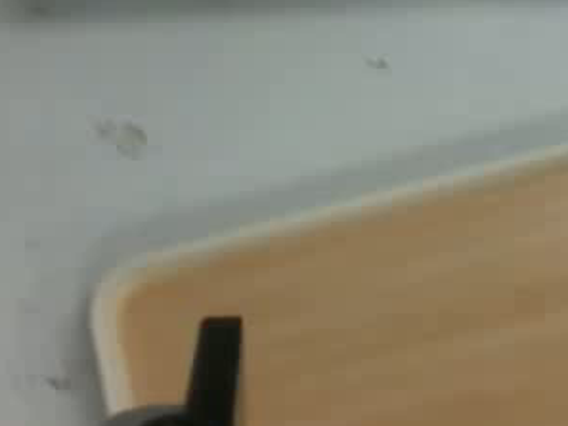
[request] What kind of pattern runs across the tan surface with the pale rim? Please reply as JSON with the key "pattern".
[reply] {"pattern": "wood grain"}
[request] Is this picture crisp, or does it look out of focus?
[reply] The picture looks blurry and out of focus.
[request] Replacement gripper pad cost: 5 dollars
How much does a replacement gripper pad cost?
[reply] A replacement gripper pad costs 5 dollars.
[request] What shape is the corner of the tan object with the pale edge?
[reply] Smoothly rounded
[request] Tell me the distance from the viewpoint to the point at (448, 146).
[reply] 45.2 centimetres
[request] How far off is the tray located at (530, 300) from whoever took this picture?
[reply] 43.9 centimetres
